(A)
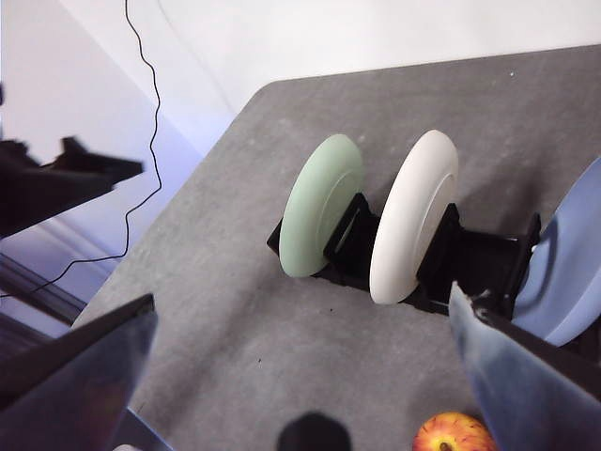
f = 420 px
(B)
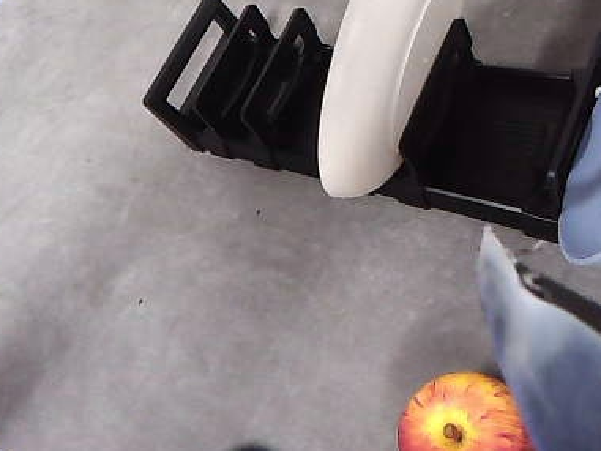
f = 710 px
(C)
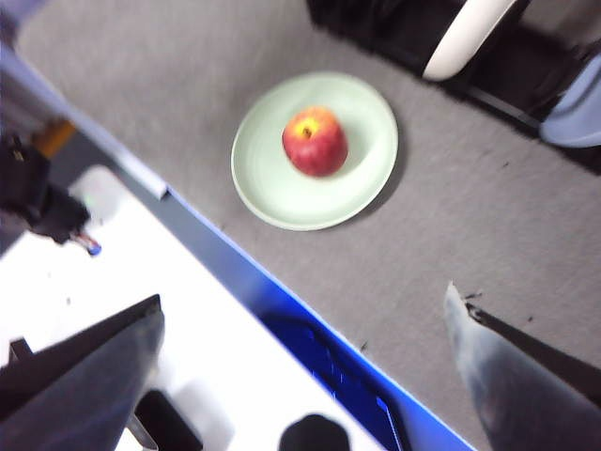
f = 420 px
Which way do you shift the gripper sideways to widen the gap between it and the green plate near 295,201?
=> right
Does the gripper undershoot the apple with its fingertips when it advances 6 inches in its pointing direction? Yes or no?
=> yes
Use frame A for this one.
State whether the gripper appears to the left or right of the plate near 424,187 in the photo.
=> left
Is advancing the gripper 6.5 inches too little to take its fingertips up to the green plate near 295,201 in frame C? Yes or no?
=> yes
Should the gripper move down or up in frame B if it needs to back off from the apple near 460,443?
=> up
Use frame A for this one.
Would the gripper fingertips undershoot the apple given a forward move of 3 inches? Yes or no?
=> yes
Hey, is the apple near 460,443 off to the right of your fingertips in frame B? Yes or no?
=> yes
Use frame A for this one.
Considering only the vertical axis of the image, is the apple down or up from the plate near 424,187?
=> down
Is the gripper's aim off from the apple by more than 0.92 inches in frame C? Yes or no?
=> no
